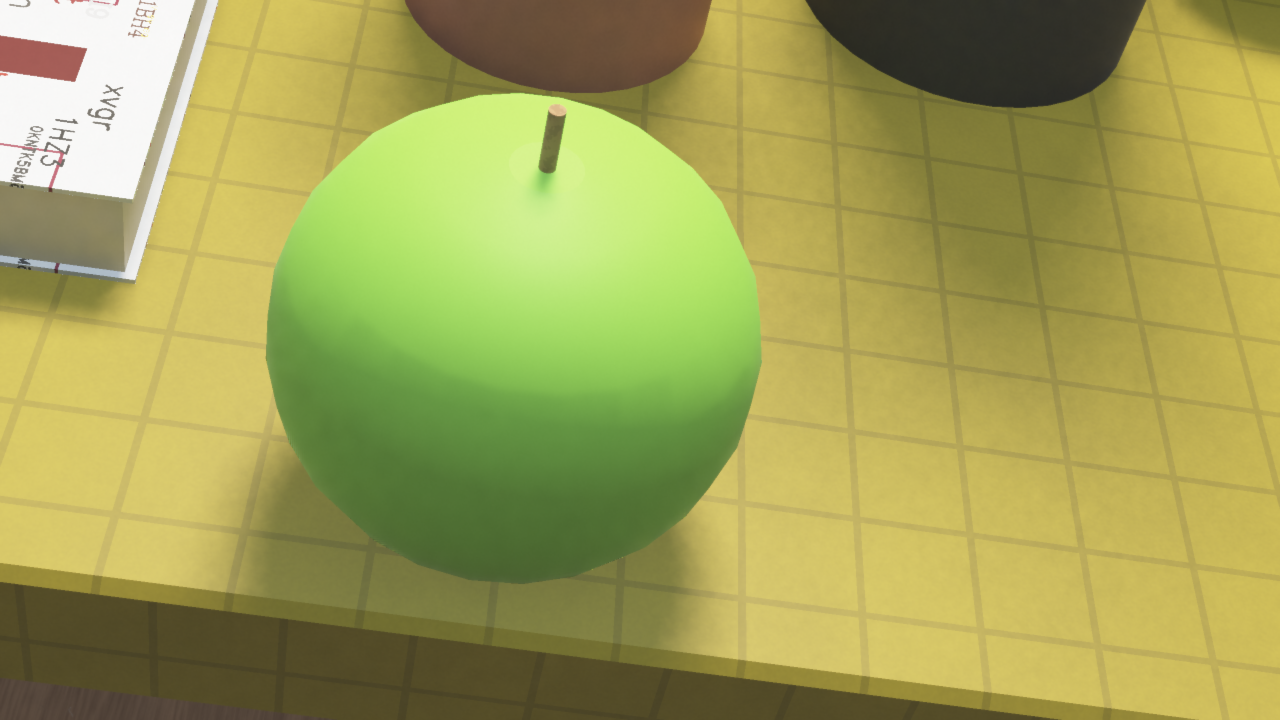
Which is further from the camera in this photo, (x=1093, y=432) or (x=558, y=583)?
(x=1093, y=432)

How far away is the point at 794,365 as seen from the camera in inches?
13.11

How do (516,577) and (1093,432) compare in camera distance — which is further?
(1093,432)

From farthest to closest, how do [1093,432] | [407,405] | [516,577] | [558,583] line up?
[1093,432] → [558,583] → [516,577] → [407,405]

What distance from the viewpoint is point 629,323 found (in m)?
0.247

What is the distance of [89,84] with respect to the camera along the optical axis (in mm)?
322

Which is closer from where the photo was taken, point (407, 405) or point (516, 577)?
point (407, 405)

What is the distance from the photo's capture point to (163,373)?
1.004ft

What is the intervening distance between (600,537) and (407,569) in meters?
0.043

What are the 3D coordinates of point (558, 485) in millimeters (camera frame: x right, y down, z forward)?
(-11, 17, 249)

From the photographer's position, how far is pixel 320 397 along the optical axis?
25.3cm

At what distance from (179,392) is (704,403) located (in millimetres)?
97

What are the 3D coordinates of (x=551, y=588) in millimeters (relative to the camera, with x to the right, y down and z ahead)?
(-14, 36, 290)

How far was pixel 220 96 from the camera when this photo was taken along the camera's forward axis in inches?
14.00

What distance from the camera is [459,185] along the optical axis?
251mm

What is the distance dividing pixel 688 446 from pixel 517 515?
0.026 m

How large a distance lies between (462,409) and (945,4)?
0.592 feet

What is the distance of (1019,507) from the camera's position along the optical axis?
319mm

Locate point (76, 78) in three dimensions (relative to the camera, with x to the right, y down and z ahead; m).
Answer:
(-0.098, -0.049, 0.322)

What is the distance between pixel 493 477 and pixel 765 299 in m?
0.109

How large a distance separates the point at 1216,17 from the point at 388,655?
0.262 m

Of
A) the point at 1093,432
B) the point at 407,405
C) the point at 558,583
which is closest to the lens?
the point at 407,405

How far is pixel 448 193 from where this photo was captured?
0.820 ft
